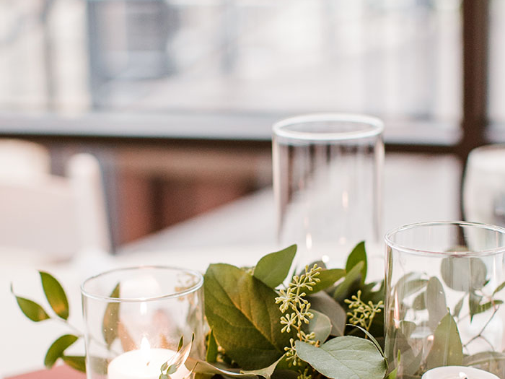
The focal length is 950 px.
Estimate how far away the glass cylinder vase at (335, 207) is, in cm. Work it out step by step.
Opposite edges: (330, 113), (330, 267)
True size: about 16.8 cm
Size in the image = 267 - 113 = 154 px
Distance = focal length * true size / size in the image = 950 * 16.8 / 154 = 103.6 cm
